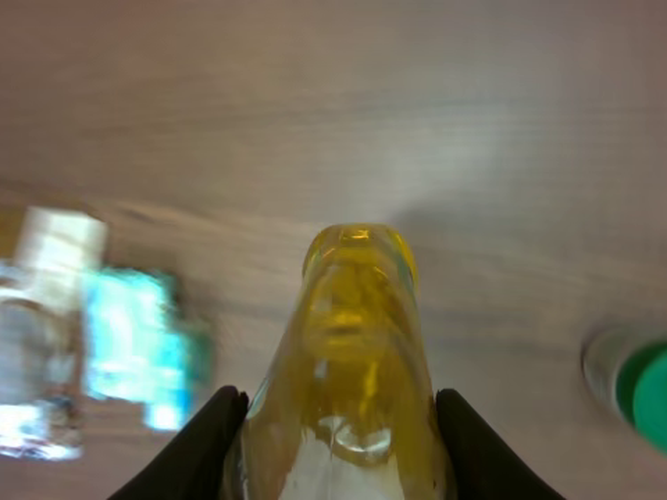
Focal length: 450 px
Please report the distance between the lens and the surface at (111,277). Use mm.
It's about 363 millimeters away.

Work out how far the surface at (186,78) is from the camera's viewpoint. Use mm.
About 375 millimeters.

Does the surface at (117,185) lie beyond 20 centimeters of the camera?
Yes

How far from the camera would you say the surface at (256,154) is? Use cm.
Approximately 36.9 centimeters.

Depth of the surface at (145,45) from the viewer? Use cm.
The depth is 38.0 centimeters.

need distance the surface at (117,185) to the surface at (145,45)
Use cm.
About 12.0 centimeters apart.

